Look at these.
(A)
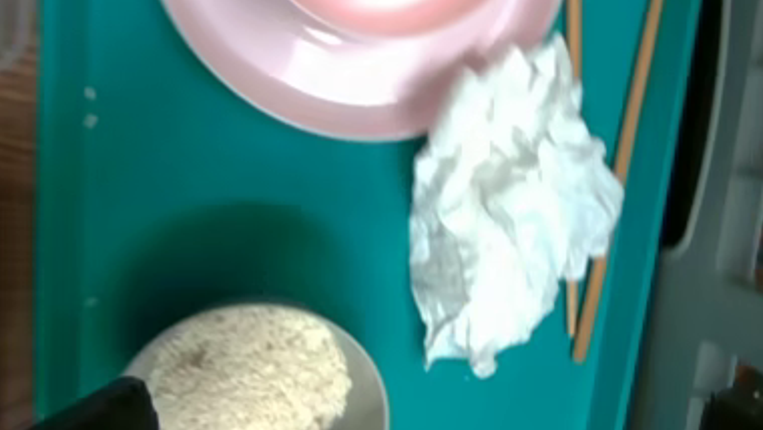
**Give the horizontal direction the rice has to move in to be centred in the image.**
Right.

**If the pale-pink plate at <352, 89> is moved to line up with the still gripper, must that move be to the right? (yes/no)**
Yes.

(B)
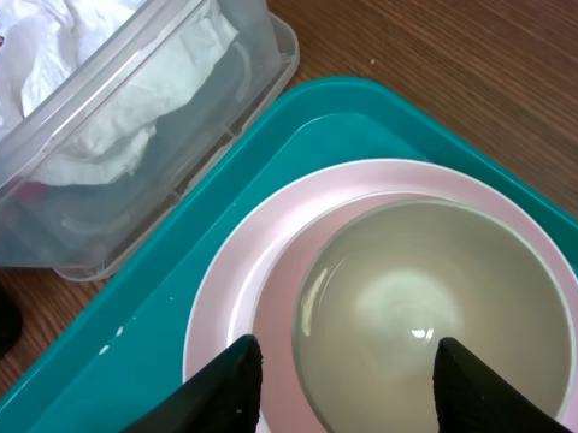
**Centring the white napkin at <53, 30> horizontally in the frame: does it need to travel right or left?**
Right.

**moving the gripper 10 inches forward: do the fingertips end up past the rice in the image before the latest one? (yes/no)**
Yes.

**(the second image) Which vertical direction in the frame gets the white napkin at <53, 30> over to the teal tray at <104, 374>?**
Down.

